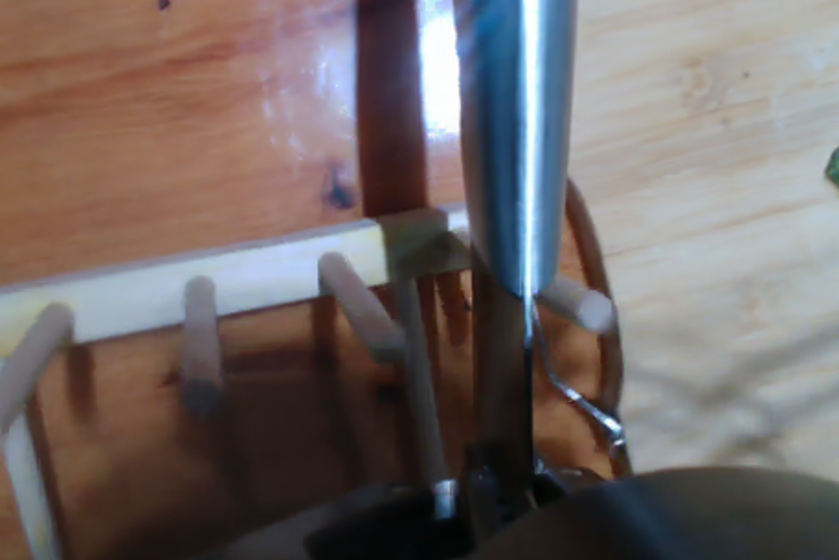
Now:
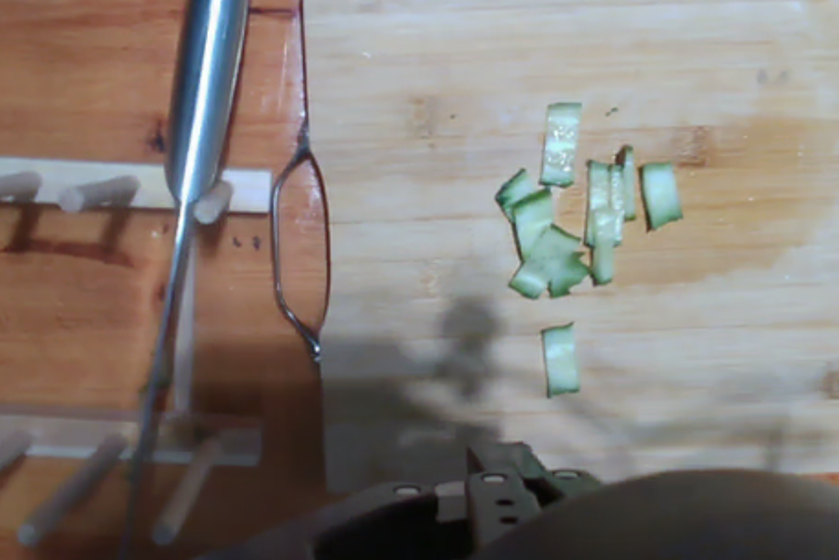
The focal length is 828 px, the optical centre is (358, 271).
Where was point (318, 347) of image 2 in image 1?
[618, 426]
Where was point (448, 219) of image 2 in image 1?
[766, 216]
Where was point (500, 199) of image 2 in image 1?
[833, 174]
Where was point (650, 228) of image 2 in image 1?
out of view
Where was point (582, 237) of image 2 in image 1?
out of view
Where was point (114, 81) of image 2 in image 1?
[265, 127]
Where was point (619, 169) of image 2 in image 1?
out of view
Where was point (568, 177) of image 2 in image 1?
out of view
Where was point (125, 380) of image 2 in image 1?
hidden
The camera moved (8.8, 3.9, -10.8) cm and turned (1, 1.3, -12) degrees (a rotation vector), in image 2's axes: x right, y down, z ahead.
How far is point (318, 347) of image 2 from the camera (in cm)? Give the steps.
Match in image 1: (618, 426)
Lens distortion: small
Without the rotation = (618, 426) rotated by (-1, -1.3, 12) degrees = (559, 489)
Shift in x = 559 - 318 = 241 px
Pixels from centre = 559 - 358 = 201 px
Depth = (focal length * move right - pixels from centre * move ahead) / shift = (828 * 8.8 - 201 * (-10.8)) / 241 = (7286.4 - (-2170.8)) / 241 = 9457.2 / 241 = 39.2 cm
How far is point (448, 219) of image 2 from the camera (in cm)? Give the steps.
Match in image 1: (766, 216)
Lens distortion: small
Without the rotation = (766, 216) rotated by (-1, -1.3, 12) degrees = (744, 314)
Shift in x = 744 - 448 = 296 px
Pixels from centre = 744 - 358 = 386 px
Depth = (focal length * move right - pixels from centre * move ahead) / shift = (828 * 8.8 - 386 * (-10.8)) / 296 = (7286.4 - (-4168.8)) / 296 = 11455.2 / 296 = 38.7 cm
